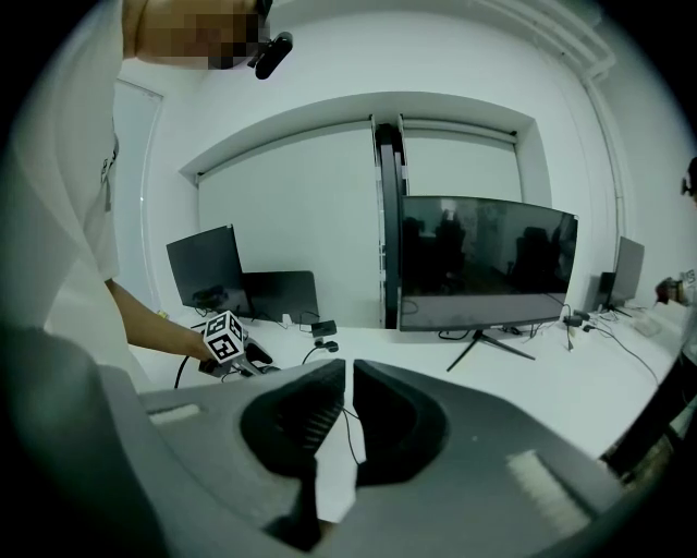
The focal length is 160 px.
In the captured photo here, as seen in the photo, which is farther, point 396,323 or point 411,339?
point 396,323

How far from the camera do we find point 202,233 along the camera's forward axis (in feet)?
1.748

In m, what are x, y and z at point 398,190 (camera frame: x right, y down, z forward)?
(0.256, -0.464, 0.792)

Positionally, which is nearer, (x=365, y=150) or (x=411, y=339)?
(x=411, y=339)

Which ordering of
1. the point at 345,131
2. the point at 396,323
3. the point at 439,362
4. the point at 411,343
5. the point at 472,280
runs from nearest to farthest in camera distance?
the point at 472,280 < the point at 439,362 < the point at 411,343 < the point at 345,131 < the point at 396,323

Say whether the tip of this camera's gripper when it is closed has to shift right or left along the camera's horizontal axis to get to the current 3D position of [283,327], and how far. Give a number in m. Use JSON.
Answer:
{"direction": "left", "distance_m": 0.297}

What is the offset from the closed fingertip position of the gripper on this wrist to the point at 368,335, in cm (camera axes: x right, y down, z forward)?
(8.2, 17.5, 52.3)

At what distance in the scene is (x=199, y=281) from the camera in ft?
2.065

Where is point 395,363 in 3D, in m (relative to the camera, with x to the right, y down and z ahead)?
(0.142, 0.265, 0.463)

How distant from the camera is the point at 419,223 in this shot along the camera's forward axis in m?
0.371

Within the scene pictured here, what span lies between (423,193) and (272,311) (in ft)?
3.075

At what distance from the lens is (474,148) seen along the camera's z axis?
0.623 metres

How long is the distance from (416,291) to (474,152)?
2.930 feet

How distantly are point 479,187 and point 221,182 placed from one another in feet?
5.108

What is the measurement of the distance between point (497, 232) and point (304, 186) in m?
0.833

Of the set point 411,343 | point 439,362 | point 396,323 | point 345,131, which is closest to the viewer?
point 439,362

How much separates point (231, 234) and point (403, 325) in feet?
2.149

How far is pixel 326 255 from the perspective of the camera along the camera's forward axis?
0.834 meters

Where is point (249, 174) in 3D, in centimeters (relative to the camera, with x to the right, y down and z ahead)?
(-59.6, -61.4, 79.8)

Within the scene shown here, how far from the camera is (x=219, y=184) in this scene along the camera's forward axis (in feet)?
2.763

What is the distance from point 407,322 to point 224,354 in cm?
46.9

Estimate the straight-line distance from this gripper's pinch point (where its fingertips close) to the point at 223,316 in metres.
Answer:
0.346

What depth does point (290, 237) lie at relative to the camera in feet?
2.767

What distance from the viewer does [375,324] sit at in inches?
34.59

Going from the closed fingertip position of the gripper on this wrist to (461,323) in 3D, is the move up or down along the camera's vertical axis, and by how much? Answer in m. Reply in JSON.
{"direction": "down", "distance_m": 0.080}

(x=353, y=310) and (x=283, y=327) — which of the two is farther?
(x=353, y=310)

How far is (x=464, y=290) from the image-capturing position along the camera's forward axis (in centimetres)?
39.2
